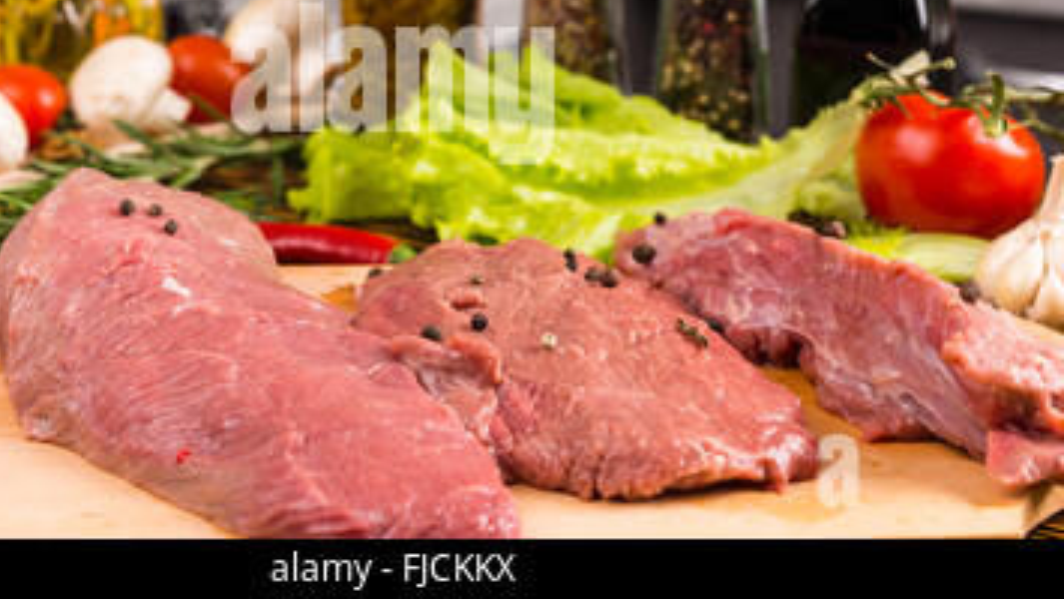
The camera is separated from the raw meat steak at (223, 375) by 757 mm.
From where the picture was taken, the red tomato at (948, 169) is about 894 mm away.
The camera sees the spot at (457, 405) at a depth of 768 mm.
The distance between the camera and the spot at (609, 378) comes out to 775 mm.
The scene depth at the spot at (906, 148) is 899 mm.
